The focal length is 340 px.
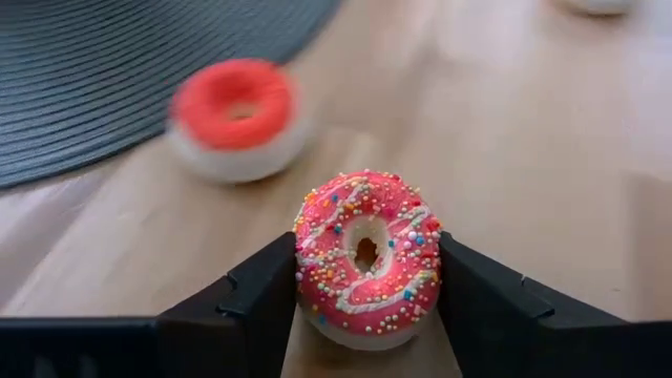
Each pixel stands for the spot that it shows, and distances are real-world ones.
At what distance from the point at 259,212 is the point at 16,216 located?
0.089m

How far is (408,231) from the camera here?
98mm

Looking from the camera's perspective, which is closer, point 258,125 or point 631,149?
point 258,125

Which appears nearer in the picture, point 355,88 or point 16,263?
point 16,263

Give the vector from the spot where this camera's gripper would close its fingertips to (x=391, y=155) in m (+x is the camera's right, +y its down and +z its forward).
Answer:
(0.012, -0.034, 0.033)

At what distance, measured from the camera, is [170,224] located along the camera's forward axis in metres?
0.124

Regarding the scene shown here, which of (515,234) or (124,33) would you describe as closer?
(515,234)

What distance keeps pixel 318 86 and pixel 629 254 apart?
0.467 feet

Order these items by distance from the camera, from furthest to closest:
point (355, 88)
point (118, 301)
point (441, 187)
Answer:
point (355, 88) > point (441, 187) > point (118, 301)

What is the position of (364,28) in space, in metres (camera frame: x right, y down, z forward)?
(0.014, -0.089, 0.183)

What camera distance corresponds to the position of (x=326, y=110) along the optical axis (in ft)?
0.504

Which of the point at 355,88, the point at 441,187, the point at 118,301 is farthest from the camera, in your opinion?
the point at 355,88

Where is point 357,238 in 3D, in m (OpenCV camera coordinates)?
(0.006, 0.014, 0.103)

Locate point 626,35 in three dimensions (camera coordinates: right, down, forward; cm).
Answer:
(15.9, -8.7, 18.6)

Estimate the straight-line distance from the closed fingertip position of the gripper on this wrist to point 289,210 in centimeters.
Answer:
3.7

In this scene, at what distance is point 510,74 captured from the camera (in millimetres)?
169

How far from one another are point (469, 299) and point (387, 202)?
0.036 metres

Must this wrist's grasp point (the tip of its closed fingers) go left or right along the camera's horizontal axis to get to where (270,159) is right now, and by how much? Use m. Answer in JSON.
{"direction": "left", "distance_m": 0.034}

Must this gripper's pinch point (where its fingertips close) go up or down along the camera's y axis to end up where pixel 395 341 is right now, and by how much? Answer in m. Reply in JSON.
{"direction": "down", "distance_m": 0.020}

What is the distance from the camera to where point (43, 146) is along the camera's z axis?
0.455 feet

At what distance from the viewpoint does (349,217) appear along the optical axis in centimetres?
10.1

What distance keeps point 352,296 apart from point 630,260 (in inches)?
4.23

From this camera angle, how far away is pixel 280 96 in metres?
0.124

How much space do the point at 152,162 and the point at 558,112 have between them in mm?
180

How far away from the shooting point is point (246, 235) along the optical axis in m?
0.123

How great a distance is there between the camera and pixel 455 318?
0.087 metres

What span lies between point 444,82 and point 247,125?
100 millimetres
